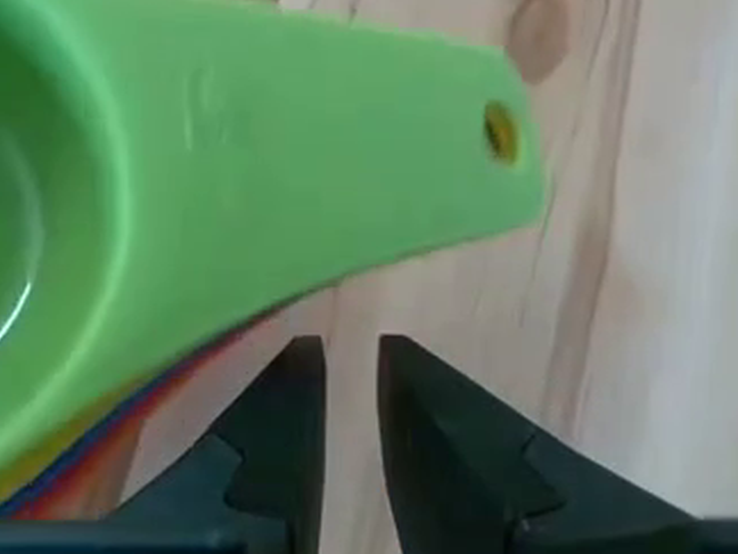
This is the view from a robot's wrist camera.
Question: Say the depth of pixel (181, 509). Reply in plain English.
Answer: Roughly 5.8 centimetres from the viewpoint.

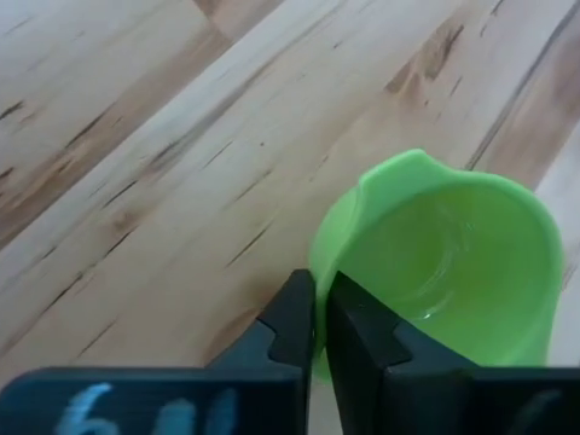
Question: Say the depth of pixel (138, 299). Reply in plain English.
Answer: Roughly 10.6 centimetres from the viewpoint.

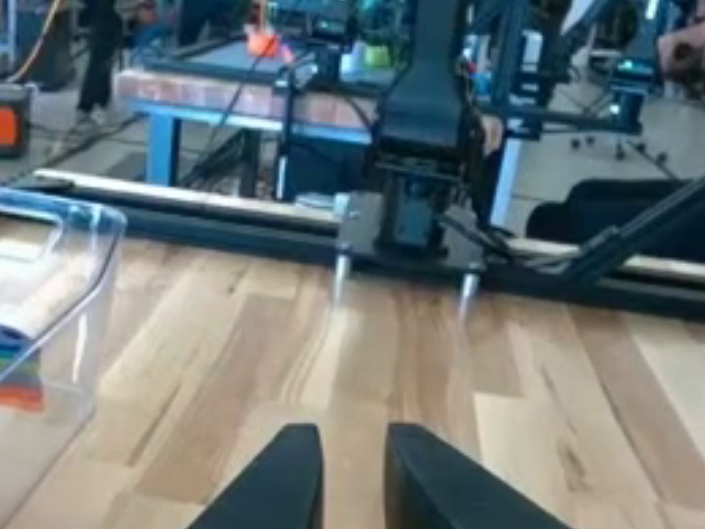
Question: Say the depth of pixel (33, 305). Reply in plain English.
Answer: Roughly 59.6 centimetres from the viewpoint.

